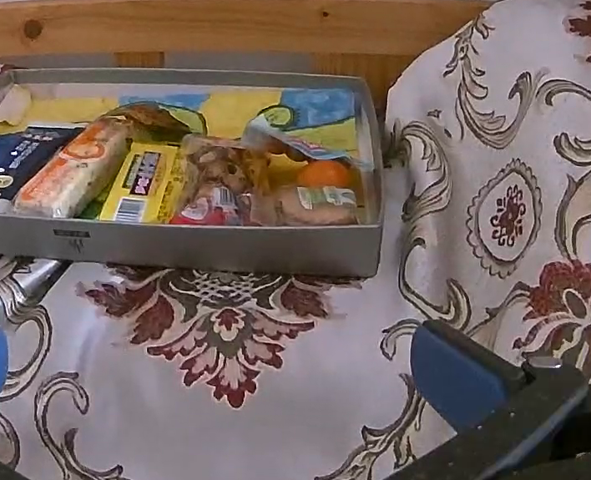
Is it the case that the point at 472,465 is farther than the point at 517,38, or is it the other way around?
the point at 517,38

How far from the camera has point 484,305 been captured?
34.0 cm

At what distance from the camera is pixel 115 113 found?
1.608 feet

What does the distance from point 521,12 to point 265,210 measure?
254 millimetres

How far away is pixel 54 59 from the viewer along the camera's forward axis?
55.6 centimetres

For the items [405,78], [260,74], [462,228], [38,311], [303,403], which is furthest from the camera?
[260,74]

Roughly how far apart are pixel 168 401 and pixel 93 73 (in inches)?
14.51

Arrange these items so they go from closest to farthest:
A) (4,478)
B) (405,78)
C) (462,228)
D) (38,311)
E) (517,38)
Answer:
(4,478), (38,311), (462,228), (517,38), (405,78)

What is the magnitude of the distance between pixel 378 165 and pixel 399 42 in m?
0.19

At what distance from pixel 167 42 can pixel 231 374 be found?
35.9cm

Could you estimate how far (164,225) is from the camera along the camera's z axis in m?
0.35

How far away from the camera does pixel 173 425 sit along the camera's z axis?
0.979 feet

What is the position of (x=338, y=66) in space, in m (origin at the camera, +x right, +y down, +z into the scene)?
(0.042, -0.158, 0.559)

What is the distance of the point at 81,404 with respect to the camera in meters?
0.30

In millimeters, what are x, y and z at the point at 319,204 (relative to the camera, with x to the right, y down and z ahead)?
(14, -21, 363)

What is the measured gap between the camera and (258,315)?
33.1cm

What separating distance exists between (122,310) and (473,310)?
0.20 metres

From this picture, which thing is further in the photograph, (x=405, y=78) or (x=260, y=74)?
(x=260, y=74)

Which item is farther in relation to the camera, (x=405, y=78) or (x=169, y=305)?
(x=405, y=78)

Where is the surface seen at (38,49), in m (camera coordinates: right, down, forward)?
(-0.248, -0.184, 0.550)

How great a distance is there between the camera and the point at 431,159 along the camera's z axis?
1.297ft

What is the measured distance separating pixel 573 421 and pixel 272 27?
0.52m

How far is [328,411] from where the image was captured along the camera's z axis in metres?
0.30
